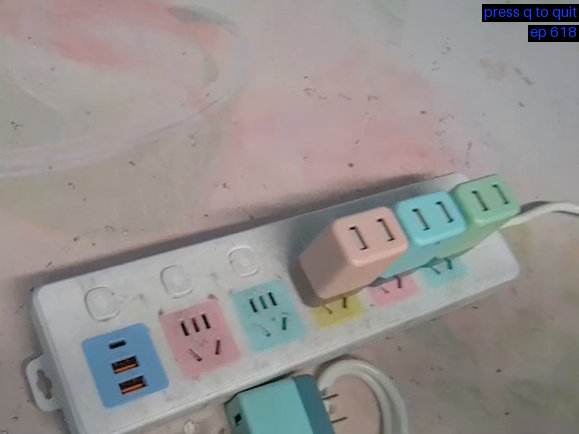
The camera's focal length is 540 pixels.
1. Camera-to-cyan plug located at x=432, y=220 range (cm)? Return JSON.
{"value_cm": 31.4}
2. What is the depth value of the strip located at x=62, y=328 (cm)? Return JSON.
{"value_cm": 24.0}
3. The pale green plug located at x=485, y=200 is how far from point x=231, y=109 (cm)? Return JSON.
{"value_cm": 17.7}
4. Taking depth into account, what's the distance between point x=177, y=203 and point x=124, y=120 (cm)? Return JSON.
{"value_cm": 6.6}
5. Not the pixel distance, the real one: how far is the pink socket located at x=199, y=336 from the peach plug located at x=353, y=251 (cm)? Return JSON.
{"value_cm": 8.6}
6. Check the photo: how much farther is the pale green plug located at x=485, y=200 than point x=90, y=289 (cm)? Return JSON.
{"value_cm": 8.0}
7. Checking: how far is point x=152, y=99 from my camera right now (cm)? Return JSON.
{"value_cm": 38.3}
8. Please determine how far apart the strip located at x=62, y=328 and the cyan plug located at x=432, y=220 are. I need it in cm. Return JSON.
{"value_cm": 20.0}
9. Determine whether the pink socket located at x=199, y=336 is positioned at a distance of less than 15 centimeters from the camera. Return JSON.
{"value": false}
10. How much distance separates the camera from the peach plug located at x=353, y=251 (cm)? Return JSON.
{"value_cm": 27.8}
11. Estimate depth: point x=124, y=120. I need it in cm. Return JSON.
{"value_cm": 36.4}
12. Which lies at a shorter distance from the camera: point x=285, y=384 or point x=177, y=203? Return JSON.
{"value": "point x=285, y=384"}
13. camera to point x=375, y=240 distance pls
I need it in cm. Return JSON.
{"value_cm": 28.8}
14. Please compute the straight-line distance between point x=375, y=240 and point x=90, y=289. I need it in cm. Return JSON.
{"value_cm": 14.5}
